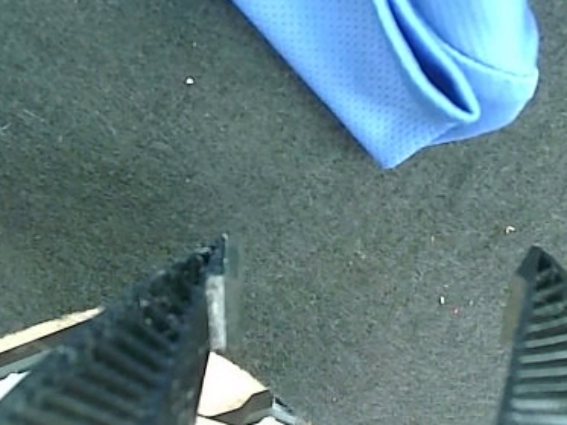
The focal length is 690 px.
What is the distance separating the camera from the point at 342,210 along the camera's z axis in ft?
0.554

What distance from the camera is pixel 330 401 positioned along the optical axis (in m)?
0.208

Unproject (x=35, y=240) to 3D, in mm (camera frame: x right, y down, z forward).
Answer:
(-64, 7, 179)

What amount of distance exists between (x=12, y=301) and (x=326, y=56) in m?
0.115

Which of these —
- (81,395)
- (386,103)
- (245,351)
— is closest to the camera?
(81,395)

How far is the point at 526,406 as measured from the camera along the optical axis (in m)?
0.094

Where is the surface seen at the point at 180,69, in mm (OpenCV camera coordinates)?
(-23, -31, 148)

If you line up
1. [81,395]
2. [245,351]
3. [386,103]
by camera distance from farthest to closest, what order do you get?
1. [245,351]
2. [386,103]
3. [81,395]

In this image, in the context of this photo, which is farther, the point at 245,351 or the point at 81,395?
the point at 245,351

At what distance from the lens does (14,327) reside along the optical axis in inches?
7.78

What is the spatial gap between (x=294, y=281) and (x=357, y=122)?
5.4 cm

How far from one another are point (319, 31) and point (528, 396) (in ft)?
0.243

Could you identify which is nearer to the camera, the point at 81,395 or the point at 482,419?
the point at 81,395

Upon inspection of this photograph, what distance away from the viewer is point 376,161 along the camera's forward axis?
0.160m

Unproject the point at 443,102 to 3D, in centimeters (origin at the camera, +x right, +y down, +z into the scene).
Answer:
(2.7, -1.9, 11.6)

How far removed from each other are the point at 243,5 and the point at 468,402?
5.32 inches

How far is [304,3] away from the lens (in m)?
0.129

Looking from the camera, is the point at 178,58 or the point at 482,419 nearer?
the point at 178,58

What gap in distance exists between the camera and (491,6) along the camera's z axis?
100 millimetres

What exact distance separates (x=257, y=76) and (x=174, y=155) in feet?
0.095

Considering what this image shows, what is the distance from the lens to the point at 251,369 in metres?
0.203

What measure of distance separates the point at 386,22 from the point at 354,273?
8.7 centimetres

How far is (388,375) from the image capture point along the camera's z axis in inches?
7.92
